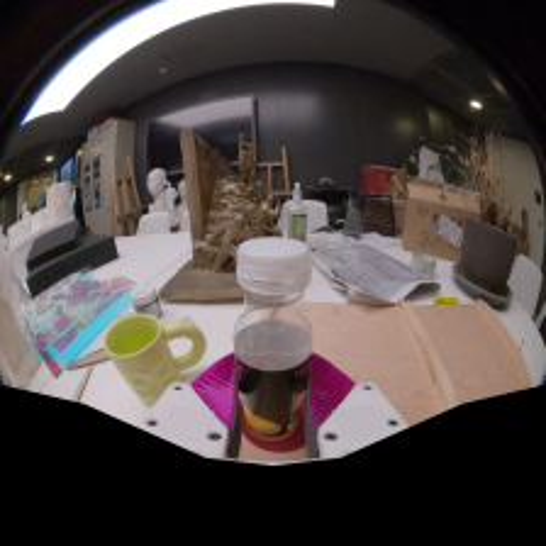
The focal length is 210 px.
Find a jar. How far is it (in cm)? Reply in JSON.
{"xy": [274, 342], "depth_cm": 9.7}
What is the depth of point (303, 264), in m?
0.091
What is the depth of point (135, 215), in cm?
236.0
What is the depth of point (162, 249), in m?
0.824
